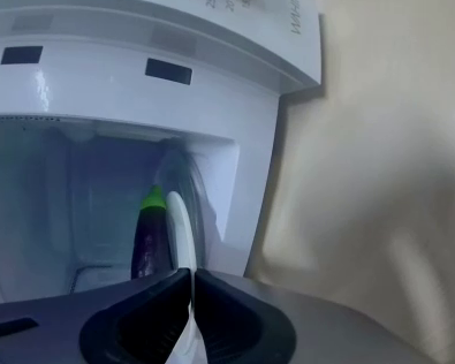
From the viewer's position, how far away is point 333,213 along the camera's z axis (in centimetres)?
11.3

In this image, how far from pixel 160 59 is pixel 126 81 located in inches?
0.88

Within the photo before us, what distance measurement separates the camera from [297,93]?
13.7cm

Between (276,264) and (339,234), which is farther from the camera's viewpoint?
(276,264)

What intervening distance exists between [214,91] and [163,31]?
0.144 ft

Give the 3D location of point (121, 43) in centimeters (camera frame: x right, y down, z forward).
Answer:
(-4.9, -7.0, 6.2)

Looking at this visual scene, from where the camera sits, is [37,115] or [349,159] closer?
[37,115]

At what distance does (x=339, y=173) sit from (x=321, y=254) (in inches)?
2.24

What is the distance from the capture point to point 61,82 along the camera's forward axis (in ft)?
0.179

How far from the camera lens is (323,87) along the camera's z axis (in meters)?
0.118

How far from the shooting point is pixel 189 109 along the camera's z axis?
9.5cm

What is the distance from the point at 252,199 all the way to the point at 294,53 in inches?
4.08

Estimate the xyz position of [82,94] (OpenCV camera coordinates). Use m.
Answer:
(-0.070, -0.045, 0.062)

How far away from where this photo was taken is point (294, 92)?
0.139m

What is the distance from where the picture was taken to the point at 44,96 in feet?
0.169

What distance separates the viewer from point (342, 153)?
0.358 feet

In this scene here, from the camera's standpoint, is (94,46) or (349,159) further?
(349,159)
